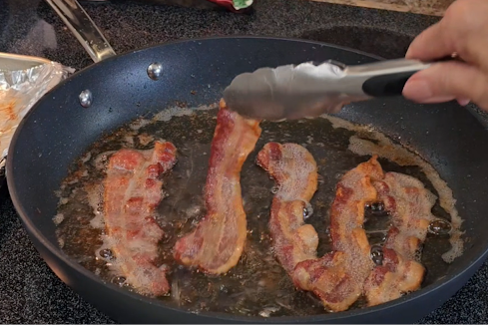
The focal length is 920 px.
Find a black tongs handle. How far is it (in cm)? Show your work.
Pixel: (393, 76)
Edge pixels: (362, 86), (455, 56)
Apparent size = sqrt((455 - 362)^2 + (86 - 56)^2) = 98 px
Physical size ≈ 6.3 cm
Depth = focal length * physical size / apparent size = 920 * 6.3 / 98 = 59.1 cm
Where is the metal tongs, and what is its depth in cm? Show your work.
Pixel: (315, 87)
Edge pixels: (226, 101), (431, 63)
Apparent size = sqrt((431 - 226)^2 + (101 - 63)^2) = 208 px
Physical size ≈ 14.1 cm
Depth = focal length * physical size / apparent size = 920 * 14.1 / 208 = 62.4 cm
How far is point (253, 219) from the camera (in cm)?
71.4
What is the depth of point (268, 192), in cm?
74.4
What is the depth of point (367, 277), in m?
0.654
